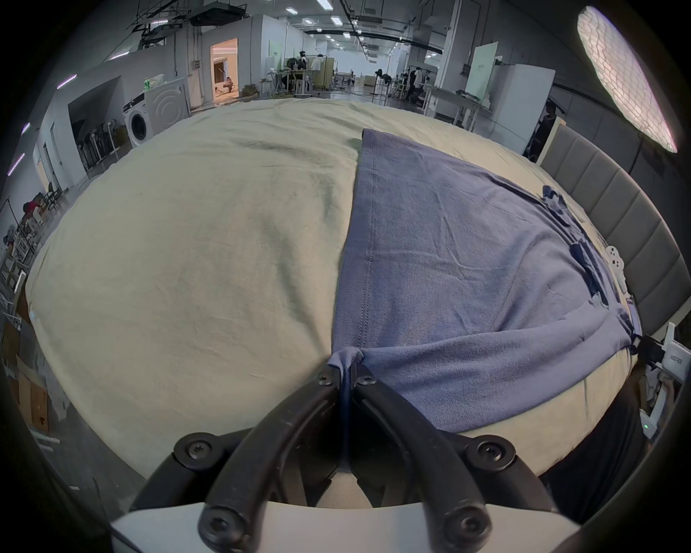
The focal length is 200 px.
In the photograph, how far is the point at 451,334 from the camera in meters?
0.121

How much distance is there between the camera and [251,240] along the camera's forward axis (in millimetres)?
147

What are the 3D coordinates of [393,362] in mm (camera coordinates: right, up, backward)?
(27, -48, -107)

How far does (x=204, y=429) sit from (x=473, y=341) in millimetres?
169

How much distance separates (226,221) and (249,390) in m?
0.139

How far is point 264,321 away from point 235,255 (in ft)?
0.190

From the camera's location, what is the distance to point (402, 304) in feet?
0.429

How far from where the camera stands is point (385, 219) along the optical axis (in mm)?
174

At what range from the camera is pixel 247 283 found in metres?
0.127

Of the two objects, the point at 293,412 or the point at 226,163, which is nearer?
the point at 293,412

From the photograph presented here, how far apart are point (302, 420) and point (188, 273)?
0.133m

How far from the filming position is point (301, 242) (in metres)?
0.149

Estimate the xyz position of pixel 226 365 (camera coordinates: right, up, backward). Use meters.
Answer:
(-0.069, -0.051, -0.098)

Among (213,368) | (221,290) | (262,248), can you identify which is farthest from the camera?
(262,248)

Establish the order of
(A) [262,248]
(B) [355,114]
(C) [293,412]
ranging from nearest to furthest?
(C) [293,412] < (A) [262,248] < (B) [355,114]

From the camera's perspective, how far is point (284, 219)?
0.163 meters

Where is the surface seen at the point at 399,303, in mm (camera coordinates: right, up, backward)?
(35, -17, -131)

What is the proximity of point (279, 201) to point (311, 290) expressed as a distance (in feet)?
0.329

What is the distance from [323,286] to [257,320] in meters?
0.047

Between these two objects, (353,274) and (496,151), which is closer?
(353,274)

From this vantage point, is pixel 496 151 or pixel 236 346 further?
pixel 496 151

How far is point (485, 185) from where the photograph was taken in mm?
259

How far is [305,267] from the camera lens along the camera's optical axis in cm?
13.7
